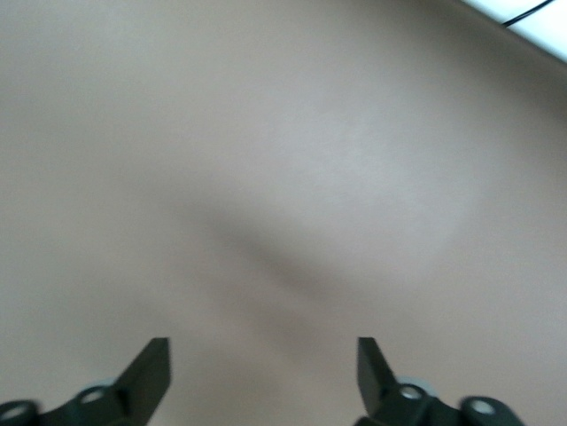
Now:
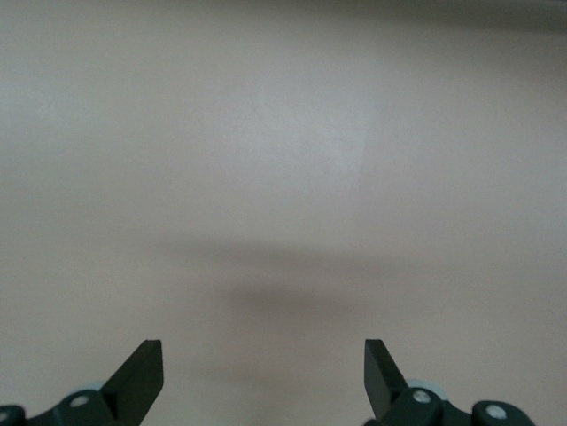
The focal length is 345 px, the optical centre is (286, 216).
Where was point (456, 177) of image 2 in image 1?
[535, 324]
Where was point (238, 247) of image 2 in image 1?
[252, 285]
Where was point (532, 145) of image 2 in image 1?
out of view
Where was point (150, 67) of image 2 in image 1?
[246, 35]
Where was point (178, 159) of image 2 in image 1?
[229, 155]
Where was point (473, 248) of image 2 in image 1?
[515, 409]
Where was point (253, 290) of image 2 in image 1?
[246, 339]
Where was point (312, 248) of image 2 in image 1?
[334, 324]
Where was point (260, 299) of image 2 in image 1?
[249, 352]
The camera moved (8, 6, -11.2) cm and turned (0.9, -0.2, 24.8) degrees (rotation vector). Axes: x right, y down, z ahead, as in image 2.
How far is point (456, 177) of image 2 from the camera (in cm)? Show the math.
In image 1: (535, 324)
Lens distortion: small
Corrected for the turn = (535, 324) rotated by (-0.9, 0.2, -24.8) degrees = (561, 215)
Disparity in x = 561 - 456 = 105 px
Pixels from centre = 561 - 286 = 275 px
Depth = (focal length · move right - pixels from centre · move ahead) / disparity = (345 · 8 - 275 · (-11.2)) / 105 = (2760 - (-3080)) / 105 = 5840 / 105 = 55.6 cm
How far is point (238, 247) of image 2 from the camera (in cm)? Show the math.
In image 1: (252, 285)
Lens distortion: small
Corrected for the turn = (252, 285) rotated by (-0.9, 0.2, -24.8) degrees = (286, 298)
Disparity in y = 298 - 247 = 51 px
Pixels from centre = 298 - 216 = 82 px
Depth = (focal length · move down - pixels from centre · move ahead) / disparity = (345 · 6 - 82 · (-11.2)) / 51 = (2070 - (-918.4)) / 51 = 2988.4 / 51 = 58.6 cm
